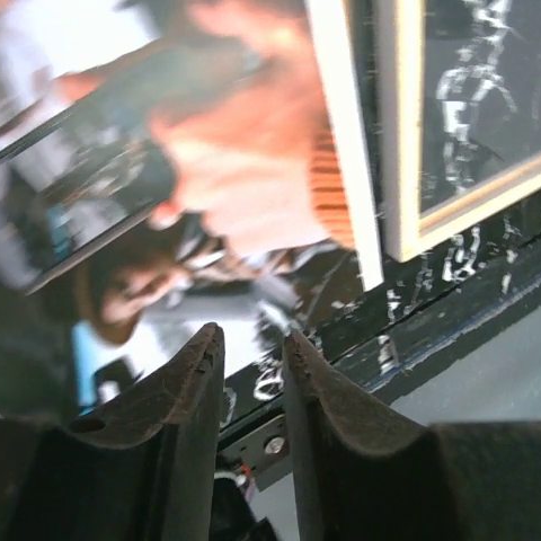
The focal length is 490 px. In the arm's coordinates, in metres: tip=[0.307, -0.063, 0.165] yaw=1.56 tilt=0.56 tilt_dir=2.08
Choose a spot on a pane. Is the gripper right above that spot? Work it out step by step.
Pane: at (538, 64)
Spot straight below the gripper: (122, 168)
Offset right in the image ~ 0.318 m
Offset up in the image ~ 0.023 m
Image right, in the arm's axes = (cos(yaw), sin(yaw)) = (cos(1.56), sin(1.56)) = (0.011, 1.000)
Image up, in the arm's axes = (-sin(yaw), cos(yaw)) = (-1.000, 0.011)
Move = offset right * image right + offset up * image up = 0.318 * (0.011, 1.000) + 0.023 * (-1.000, 0.011) = (-0.020, 0.318) m
New position = tip + move = (0.307, -0.063) + (-0.020, 0.318) = (0.287, 0.255) m
Distance to move = sqrt((-0.020)**2 + 0.318**2) = 0.319 m
Lined up (within 0.02 m)? 0.319 >= 0.02, so no
